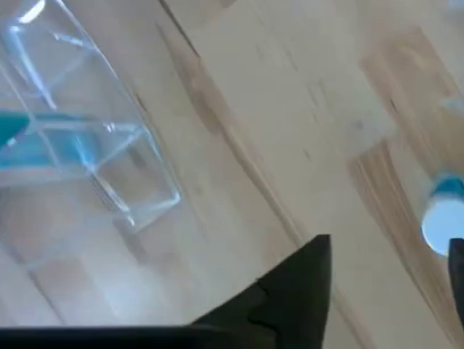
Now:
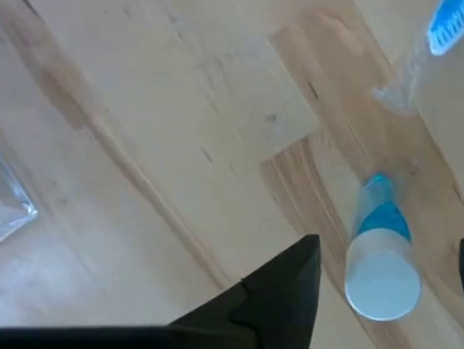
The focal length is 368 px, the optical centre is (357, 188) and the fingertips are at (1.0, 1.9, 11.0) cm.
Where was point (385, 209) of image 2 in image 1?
[451, 185]
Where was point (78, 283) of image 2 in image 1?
[202, 255]
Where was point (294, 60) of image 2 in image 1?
[378, 80]
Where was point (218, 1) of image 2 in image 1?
[322, 39]
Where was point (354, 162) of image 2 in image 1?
[424, 160]
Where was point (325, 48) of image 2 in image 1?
[402, 70]
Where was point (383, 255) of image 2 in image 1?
[449, 204]
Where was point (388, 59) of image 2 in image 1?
[453, 77]
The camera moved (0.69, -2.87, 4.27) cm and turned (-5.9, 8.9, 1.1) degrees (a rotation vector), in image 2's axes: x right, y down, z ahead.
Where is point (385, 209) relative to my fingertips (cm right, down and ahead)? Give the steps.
Match in image 1: (451, 185)
Lens distortion: small
Corrected for the turn = (451, 185) rotated by (5.9, -8.9, -1.1) degrees = (392, 146)
Disparity in y = 146 - 209 = -63 px
Pixels from centre = 146 - 188 = -42 px
Depth = (focal length · move down - pixels from centre · move ahead) / disparity = (368 · (-2.87) - (-42) · 4.27) / (-63) = (-1056.16 - (-179.34)) / (-63) = -876.82 / (-63) = 13.9 cm
Right of the camera = (x - centre x) · depth / focal length = (385 - 357) · 13.9 / 368 = 1.1 cm
Down from the camera = (y - centre y) · depth / focal length = (209 - 188) · 13.9 / 368 = 0.8 cm
Offset = (right, down, depth) - fingertips = (1.1, 0.8, 13.9) - (1.0, 1.9, 11.0) = (0.1, -1.1, 2.9) cm
Between the fingers? no
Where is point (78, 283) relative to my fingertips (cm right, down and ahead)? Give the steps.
Match in image 1: (202, 255)
Lens distortion: small
Corrected for the turn = (202, 255) rotated by (5.9, -8.9, -1.1) degrees = (133, 224)
Disparity in y = 224 - 283 = -59 px
Pixels from centre = 224 - 188 = 36 px
Depth = (focal length · move down - pixels from centre · move ahead) / disparity = (368 · (-2.87) - 36 · 4.27) / (-59) = (-1056.16 - 153.72) / (-59) = -1209.88 / (-59) = 20.5 cm
Right of the camera ≈ -15.8 cm
Down from the camera ≈ 5.4 cm
Offset = (right, down, depth) - fingertips = (-15.8, 5.4, 20.5) - (1.0, 1.9, 11.0) = (-16.8, 3.5, 9.5) cm
Between the fingers? no
